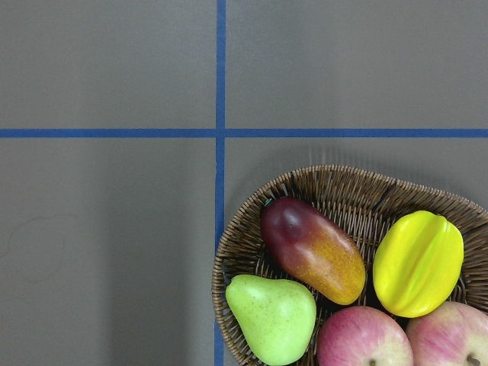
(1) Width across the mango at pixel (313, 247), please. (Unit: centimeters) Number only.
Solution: 6.3
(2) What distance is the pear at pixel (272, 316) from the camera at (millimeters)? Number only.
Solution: 311
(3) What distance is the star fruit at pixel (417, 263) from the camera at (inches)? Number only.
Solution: 12.5
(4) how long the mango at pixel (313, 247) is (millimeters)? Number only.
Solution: 117
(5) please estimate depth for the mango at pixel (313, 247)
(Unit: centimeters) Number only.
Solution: 32.2
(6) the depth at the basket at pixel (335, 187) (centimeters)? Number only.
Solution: 36.2
